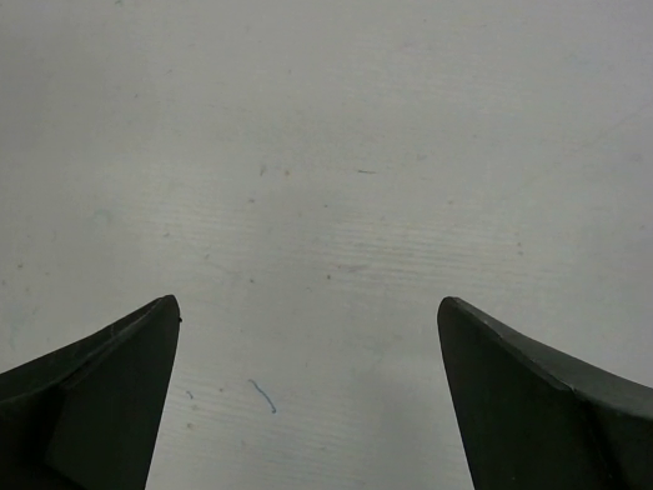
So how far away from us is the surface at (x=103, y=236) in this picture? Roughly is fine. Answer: approximately 0.31 m
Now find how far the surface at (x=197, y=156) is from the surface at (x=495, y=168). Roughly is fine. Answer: approximately 0.18 m
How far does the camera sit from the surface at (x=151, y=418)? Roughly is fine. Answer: approximately 0.12 m
